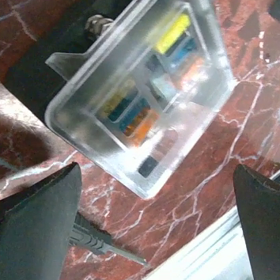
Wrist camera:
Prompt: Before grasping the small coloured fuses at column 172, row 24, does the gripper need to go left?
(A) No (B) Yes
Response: (A)

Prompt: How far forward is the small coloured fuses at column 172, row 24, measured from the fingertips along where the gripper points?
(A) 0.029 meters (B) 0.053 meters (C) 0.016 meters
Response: (A)

